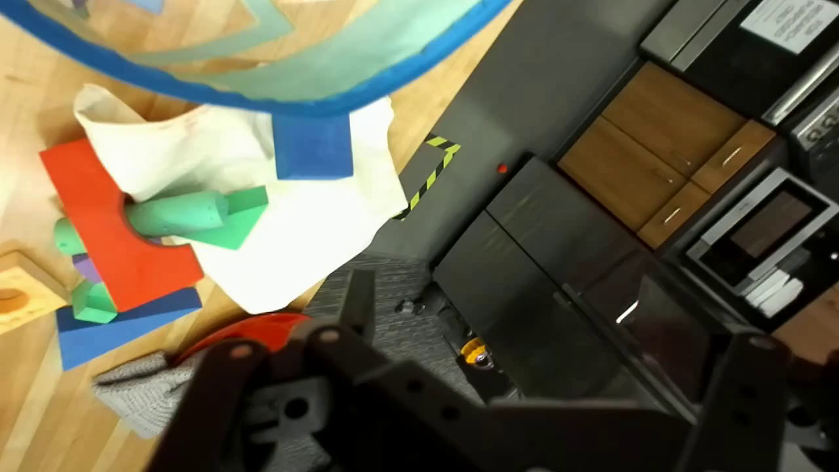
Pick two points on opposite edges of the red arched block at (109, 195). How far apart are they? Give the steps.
Actual size ≈ 15.3 cm
Endpoints: (80, 140), (163, 296)
Apparent size = sqrt((163 - 80)^2 + (296 - 140)^2) = 177 px
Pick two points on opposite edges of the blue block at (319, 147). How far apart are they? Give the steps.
Actual size ≈ 8.5 cm
Endpoints: (274, 147), (351, 147)
Apparent size = 351 - 274 = 77 px
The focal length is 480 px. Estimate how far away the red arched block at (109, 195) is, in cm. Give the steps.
Distance from the camera = focal length * actual size / apparent size = 480 * 15.3 / 177 = 41.5 cm
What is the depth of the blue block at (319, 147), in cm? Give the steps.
Distance from the camera = focal length * actual size / apparent size = 480 * 8.5 / 77 = 53.0 cm
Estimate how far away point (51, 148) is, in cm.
40.1
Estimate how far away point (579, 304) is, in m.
2.512
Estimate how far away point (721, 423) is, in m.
0.083
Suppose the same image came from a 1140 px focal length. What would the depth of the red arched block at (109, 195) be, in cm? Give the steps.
Distance from the camera = focal length * actual size / apparent size = 1140 * 15.3 / 177 = 98.5 cm
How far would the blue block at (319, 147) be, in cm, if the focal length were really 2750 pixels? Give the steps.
Distance from the camera = focal length * actual size / apparent size = 2750 * 8.5 / 77 = 303.6 cm
